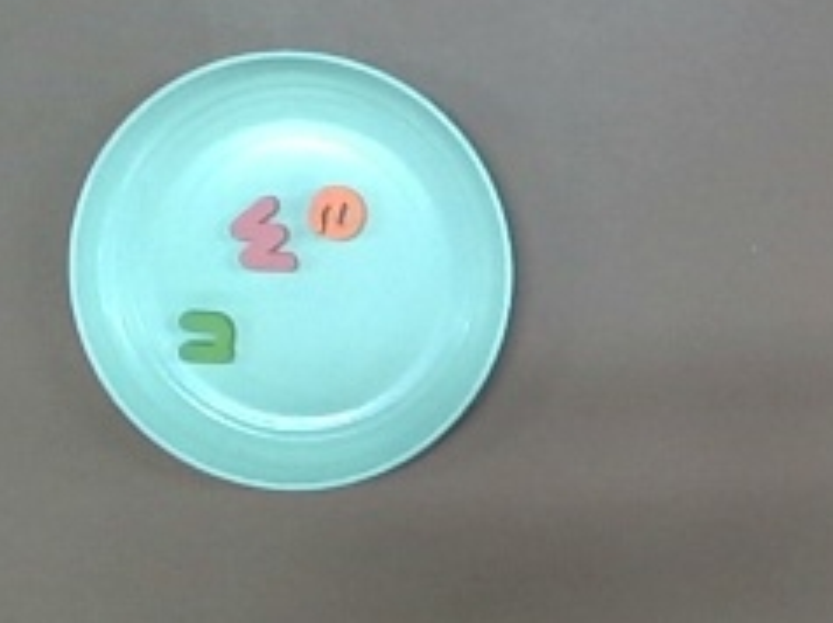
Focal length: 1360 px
The blue plate — how wide is it in reality, in millimeters? Tell me briefly.
Answer: Maybe 198mm.
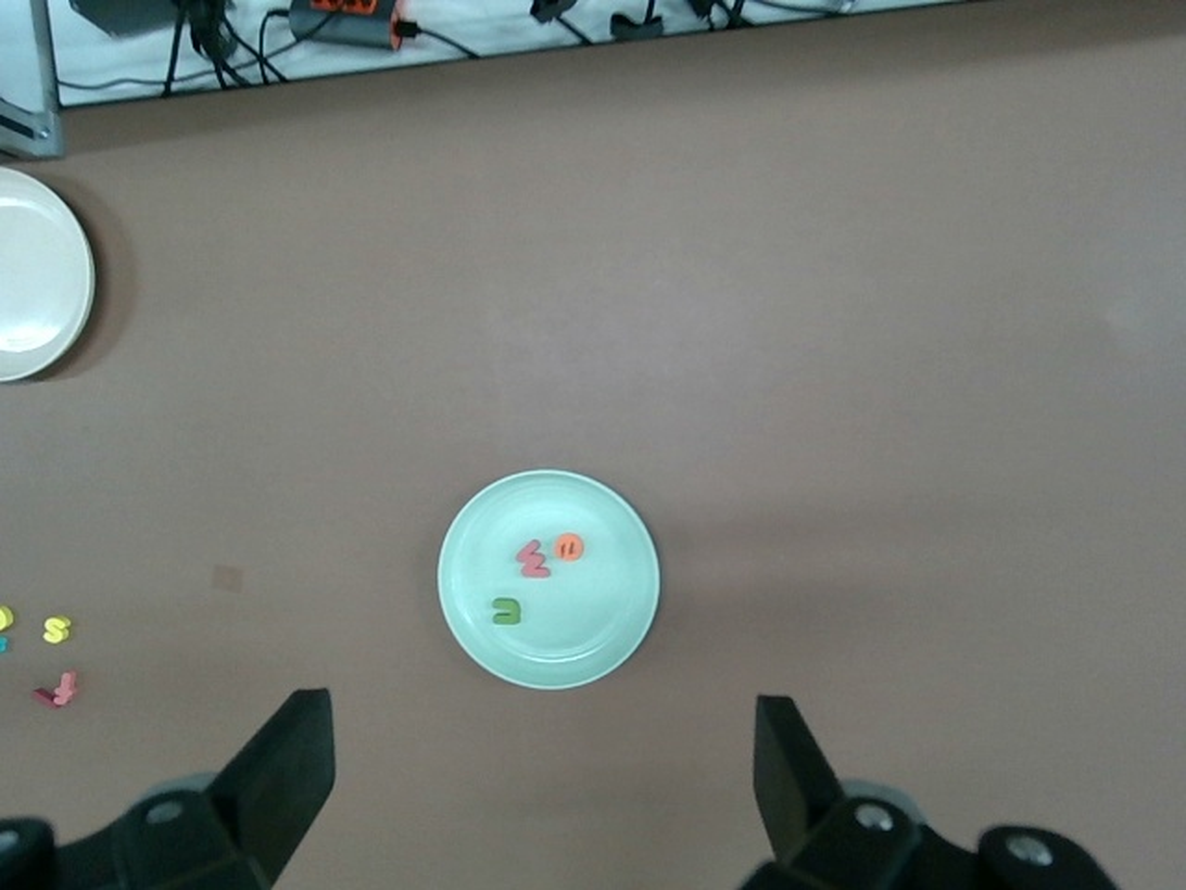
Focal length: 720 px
The green plate — how wide is it in reality, in millimeters? Tell me briefly.
Answer: Maybe 197mm.
